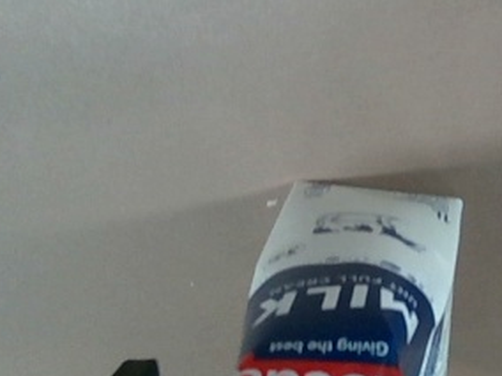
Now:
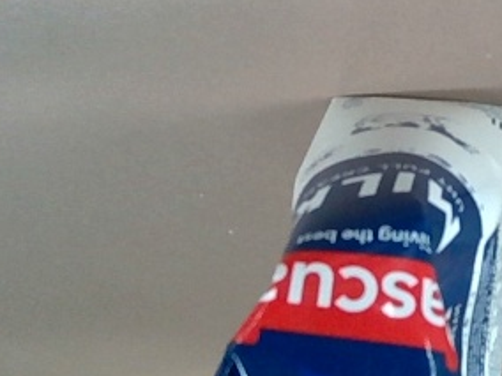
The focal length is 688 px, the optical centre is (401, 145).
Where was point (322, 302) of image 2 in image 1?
moved
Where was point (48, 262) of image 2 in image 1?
out of view
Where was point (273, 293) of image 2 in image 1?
moved
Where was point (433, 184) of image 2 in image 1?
moved
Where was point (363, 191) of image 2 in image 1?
moved
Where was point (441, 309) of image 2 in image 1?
moved
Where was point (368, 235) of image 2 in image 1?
moved
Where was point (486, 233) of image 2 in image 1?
moved
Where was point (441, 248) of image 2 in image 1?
moved
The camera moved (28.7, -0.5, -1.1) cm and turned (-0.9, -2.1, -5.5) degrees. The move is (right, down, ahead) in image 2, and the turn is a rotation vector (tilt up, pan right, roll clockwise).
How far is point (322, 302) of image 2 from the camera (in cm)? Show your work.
In image 1: it moved, so can't triangulate
Depth ≈ 11.7 cm
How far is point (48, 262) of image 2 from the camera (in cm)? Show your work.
In image 1: out of view, so can't triangulate
Depth ≈ 31.6 cm
